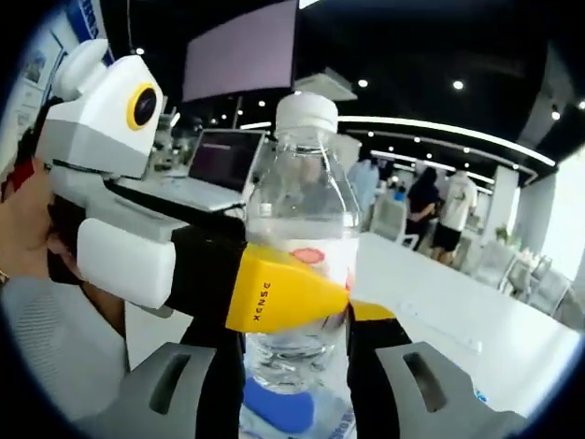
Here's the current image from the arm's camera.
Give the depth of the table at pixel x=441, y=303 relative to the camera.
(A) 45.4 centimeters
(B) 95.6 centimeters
A
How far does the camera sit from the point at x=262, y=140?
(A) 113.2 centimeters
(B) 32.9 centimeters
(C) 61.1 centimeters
C
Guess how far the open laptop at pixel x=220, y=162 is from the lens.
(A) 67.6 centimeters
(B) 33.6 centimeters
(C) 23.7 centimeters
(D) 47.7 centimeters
A
